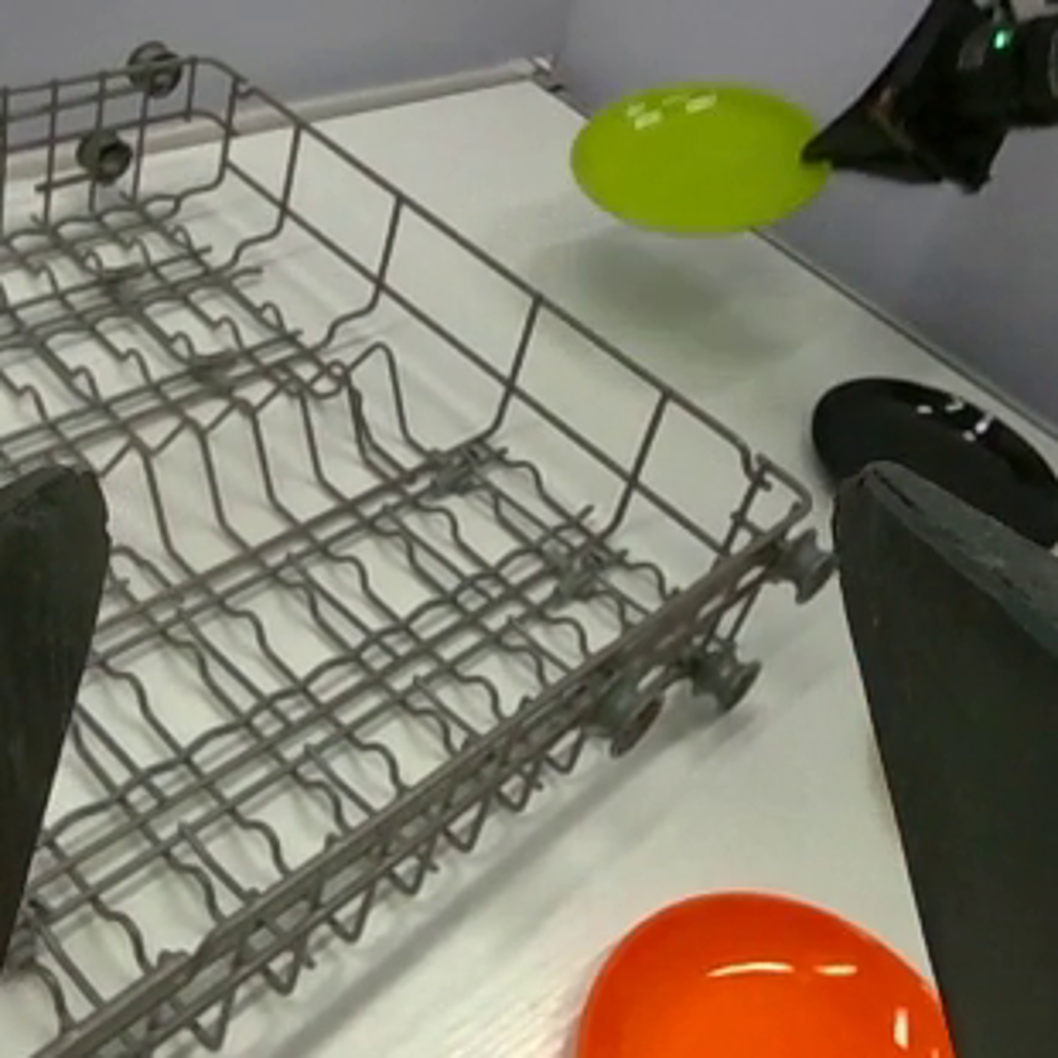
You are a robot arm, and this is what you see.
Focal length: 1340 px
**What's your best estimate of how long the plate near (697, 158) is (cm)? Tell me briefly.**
Somewhere around 12.7 centimetres.

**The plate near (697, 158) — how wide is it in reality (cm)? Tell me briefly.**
Around 8.8 centimetres across.

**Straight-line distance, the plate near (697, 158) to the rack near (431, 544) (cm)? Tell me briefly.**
Straight line: 27.8 centimetres.

